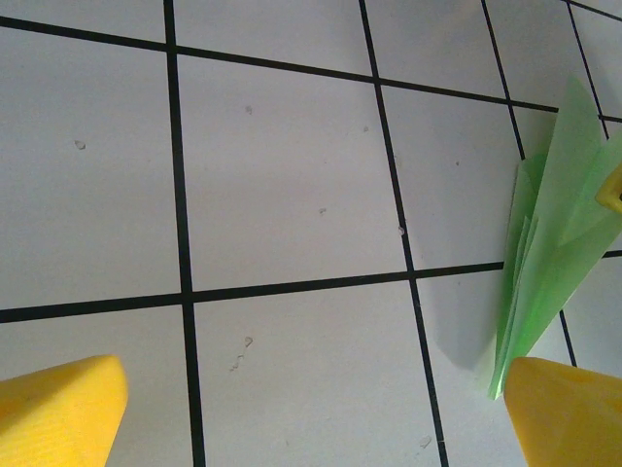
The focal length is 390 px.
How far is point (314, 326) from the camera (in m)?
0.152
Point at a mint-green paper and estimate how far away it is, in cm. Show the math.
Position in the image: (560, 231)
Endpoints: (507, 234), (607, 247)
Size in pixels = √((607 − 507)² + (247 − 234)²) = 101 px
True size ≈ 5.5 cm
Distance = focal length × true size ÷ size in pixels = 390 × 5.5 ÷ 101 = 21.2 cm
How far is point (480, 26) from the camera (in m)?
0.245
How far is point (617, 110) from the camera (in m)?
0.292
